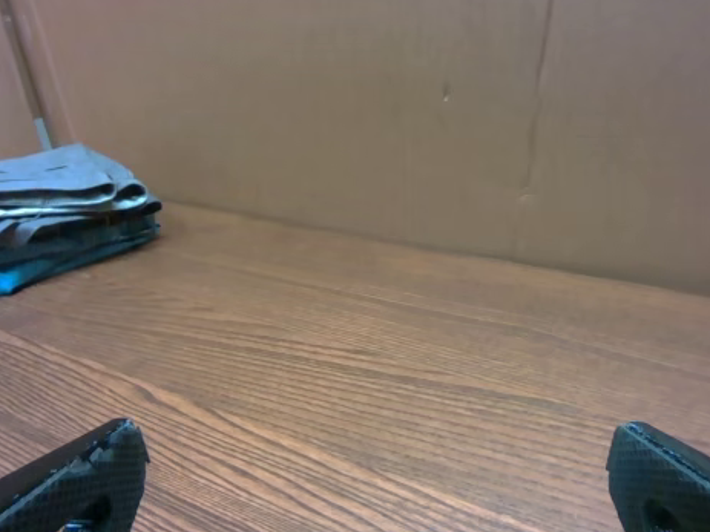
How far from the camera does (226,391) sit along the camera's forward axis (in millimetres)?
408

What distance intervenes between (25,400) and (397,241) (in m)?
0.45

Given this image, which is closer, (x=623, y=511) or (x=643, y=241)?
(x=623, y=511)

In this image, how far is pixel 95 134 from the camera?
897 mm

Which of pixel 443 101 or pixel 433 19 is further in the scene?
pixel 443 101

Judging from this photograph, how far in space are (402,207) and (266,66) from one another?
26.0cm

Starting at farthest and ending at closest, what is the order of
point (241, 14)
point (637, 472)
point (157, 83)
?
point (157, 83) > point (241, 14) > point (637, 472)

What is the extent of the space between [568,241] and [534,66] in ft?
0.67

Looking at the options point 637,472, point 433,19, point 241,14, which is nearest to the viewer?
point 637,472

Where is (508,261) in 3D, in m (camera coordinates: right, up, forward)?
(0.196, 0.006, 0.625)

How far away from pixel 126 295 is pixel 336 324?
24.5cm

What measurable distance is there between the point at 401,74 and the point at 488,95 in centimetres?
10.6

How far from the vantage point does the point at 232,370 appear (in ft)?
1.42

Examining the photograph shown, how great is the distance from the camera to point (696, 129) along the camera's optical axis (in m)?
0.48

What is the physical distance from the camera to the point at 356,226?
71.1 cm

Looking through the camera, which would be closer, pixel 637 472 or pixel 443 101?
pixel 637 472

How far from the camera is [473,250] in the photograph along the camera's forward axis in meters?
0.65

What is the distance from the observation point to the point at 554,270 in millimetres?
599

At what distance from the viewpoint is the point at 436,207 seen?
2.103 feet

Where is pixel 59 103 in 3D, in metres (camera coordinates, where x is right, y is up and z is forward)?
(-0.529, 0.291, 0.907)

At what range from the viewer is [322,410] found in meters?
0.39

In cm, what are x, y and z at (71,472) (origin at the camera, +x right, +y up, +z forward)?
(-4.2, -3.1, 7.5)

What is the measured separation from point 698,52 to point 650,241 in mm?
197
